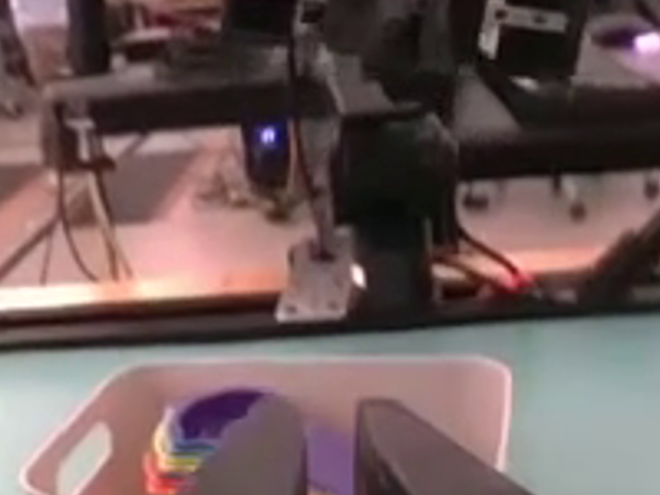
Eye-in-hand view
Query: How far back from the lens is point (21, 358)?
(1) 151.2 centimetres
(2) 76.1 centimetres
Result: 2
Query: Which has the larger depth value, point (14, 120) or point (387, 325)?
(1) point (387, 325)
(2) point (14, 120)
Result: 2
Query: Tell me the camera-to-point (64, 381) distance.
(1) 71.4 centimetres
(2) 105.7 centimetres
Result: 1
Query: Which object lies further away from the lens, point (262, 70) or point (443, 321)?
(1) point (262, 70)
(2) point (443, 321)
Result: 1
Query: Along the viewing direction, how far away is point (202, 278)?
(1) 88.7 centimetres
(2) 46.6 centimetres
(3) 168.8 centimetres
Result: 1
